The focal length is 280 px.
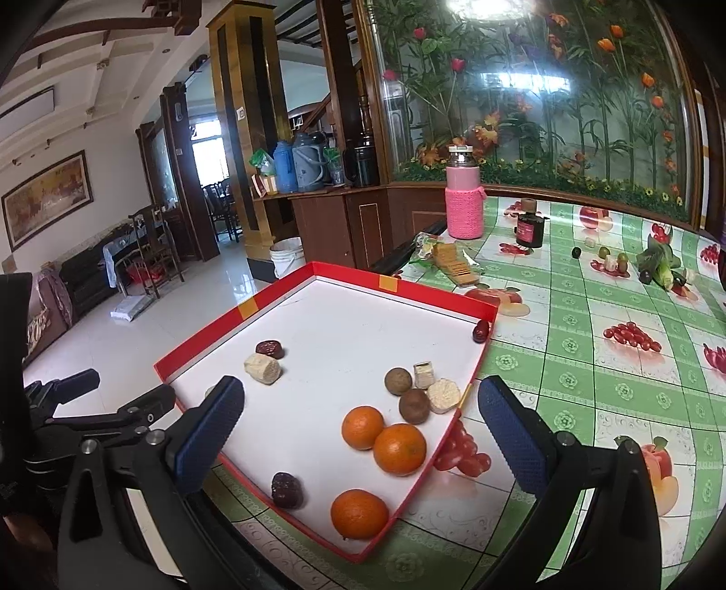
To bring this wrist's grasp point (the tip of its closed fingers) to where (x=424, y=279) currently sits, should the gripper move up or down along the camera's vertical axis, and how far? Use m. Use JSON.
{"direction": "up", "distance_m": 0.066}

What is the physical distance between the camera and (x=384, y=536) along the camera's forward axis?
122mm

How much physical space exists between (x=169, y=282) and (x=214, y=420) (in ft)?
11.626

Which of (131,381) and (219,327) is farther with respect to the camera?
(131,381)

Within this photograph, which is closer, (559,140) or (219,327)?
(219,327)

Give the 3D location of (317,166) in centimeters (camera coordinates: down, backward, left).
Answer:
(-76.9, -147.3, 24.5)

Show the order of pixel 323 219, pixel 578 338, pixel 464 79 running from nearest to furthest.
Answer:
pixel 578 338 < pixel 464 79 < pixel 323 219

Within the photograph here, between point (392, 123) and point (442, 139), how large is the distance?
29.5 centimetres

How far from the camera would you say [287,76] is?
3.443m

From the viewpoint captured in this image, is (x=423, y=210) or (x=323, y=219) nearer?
(x=423, y=210)

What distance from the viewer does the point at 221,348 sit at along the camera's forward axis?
0.936 ft

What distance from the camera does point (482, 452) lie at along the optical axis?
0.163 m

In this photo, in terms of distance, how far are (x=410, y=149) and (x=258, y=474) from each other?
5.082 feet

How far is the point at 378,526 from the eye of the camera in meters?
0.112

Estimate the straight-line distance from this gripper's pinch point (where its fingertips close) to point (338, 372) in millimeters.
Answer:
121

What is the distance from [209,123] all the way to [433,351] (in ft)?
18.322

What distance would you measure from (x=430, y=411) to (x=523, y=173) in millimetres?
1350

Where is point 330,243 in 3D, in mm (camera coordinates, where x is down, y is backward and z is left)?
(-336, -1663, 180)

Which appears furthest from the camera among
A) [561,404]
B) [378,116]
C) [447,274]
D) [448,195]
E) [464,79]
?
[378,116]

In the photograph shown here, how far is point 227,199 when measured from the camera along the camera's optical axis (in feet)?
12.329

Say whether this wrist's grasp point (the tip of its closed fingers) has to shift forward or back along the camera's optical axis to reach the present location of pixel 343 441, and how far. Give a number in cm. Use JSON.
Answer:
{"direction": "forward", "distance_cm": 5.4}

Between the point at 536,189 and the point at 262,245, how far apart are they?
1.969 m

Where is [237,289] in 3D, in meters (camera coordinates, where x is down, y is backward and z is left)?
(-0.087, -2.302, 1.082)

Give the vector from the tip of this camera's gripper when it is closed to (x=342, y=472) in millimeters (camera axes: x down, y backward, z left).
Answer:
(80, -33, 13)

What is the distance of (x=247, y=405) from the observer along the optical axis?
0.216 m

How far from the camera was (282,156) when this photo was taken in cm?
153.9

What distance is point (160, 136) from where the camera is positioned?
287.9 cm
